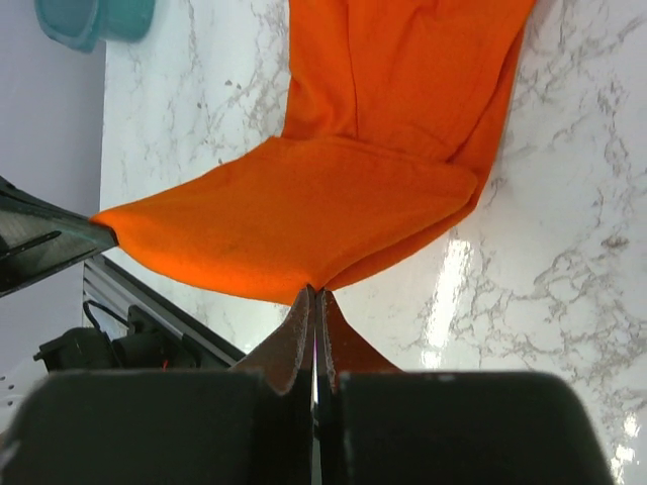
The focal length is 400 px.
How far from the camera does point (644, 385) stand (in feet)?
0.769

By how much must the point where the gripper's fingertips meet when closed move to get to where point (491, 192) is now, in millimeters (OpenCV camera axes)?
(124, -57, 133)

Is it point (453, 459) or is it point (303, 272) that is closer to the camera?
point (453, 459)

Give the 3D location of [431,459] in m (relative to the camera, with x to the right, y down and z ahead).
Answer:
(0.008, 0.016, 0.029)

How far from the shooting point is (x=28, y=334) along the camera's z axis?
74.6cm

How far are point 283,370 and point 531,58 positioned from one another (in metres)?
0.277

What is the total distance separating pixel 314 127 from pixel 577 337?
0.262 meters

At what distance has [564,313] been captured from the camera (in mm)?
258

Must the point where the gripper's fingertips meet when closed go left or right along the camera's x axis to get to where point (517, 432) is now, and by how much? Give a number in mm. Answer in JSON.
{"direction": "right", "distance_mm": 17}

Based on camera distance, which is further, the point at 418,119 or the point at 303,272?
the point at 418,119

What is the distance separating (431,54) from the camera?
0.290 m

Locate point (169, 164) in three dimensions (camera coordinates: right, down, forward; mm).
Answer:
(-214, -112, 554)

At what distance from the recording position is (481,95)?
0.273 m

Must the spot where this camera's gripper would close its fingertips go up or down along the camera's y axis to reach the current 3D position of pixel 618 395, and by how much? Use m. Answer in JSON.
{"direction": "down", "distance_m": 0.074}

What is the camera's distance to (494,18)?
0.860 ft

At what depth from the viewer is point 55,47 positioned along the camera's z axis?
647 mm

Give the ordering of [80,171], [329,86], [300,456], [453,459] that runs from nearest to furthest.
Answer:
[453,459] < [300,456] < [329,86] < [80,171]

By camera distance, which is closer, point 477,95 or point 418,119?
point 477,95

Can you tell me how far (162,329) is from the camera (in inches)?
23.11

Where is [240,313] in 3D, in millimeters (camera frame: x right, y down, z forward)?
(-98, 85, 477)

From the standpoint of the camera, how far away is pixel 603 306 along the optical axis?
24.4cm

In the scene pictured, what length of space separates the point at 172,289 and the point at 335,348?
0.535 m

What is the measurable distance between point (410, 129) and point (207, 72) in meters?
0.300

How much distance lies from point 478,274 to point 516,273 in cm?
2.6

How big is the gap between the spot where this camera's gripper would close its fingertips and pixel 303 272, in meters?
0.015

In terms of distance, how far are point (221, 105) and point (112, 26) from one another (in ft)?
0.693

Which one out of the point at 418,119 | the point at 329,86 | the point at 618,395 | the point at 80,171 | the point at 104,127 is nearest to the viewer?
the point at 618,395
